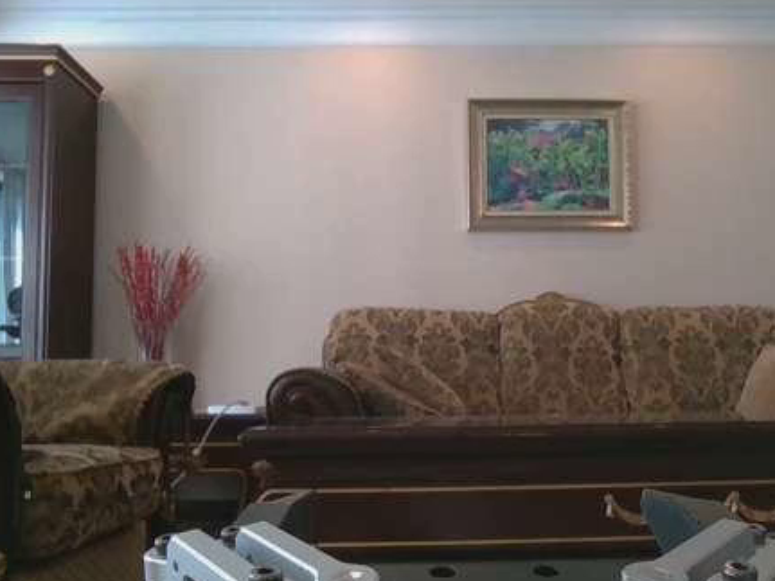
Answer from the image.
The real width of the framed painting is roughly 0.77 metres.
The camera's distance to the framed painting comes out to 3.40 metres.
